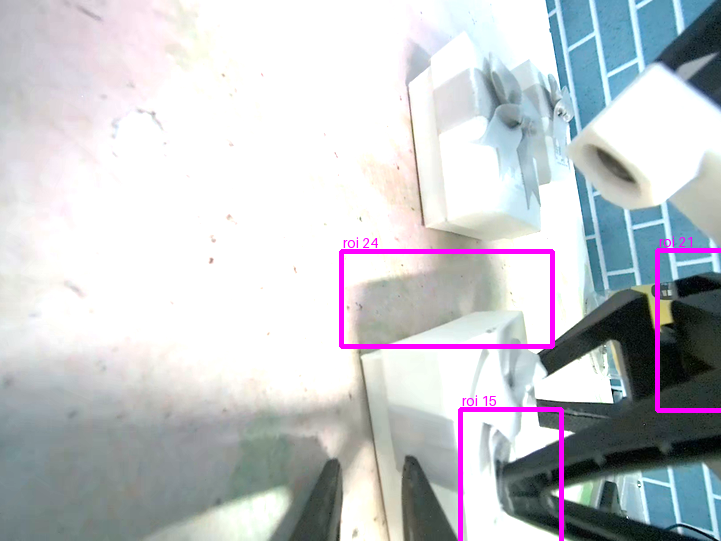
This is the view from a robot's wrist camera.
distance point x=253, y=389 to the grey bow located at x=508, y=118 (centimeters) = 15
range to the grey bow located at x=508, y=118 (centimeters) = 14
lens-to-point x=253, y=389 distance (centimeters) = 8
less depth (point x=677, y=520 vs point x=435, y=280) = point x=435, y=280
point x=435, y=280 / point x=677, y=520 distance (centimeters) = 68
